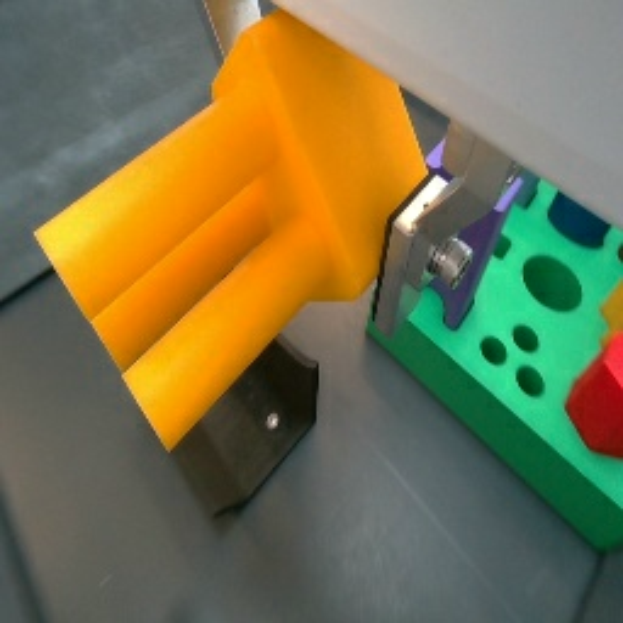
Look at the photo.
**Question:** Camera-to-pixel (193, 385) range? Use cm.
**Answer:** Roughly 10.6 cm.

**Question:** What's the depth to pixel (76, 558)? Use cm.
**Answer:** I'd estimate 28.5 cm.

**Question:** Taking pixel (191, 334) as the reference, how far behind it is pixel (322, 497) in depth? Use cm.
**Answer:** Roughly 20.0 cm farther from the camera.

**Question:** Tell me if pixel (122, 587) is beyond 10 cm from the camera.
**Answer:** Yes

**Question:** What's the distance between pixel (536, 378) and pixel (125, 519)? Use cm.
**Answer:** The distance is about 34.2 cm.

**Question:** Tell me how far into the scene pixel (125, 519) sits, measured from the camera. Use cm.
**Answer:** Roughly 29.8 cm.

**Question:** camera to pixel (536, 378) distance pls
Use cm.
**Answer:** Looks like 30.9 cm.

